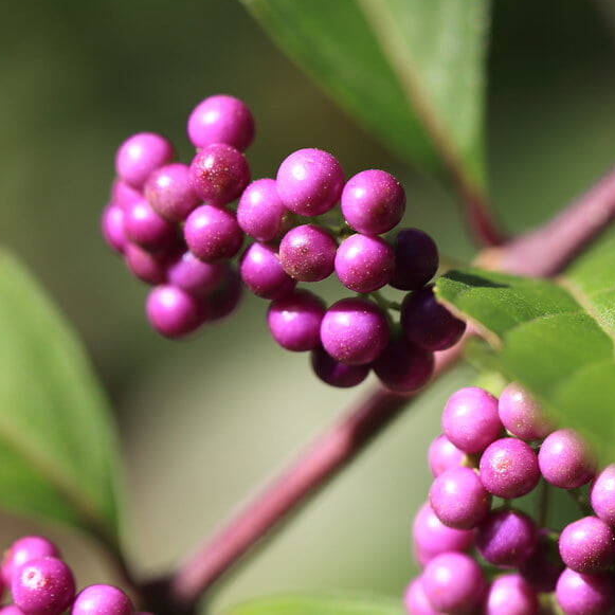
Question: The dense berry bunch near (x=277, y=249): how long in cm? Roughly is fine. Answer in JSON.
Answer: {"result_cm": 2}

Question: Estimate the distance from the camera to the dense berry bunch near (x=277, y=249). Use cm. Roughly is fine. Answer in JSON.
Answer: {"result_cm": 9}

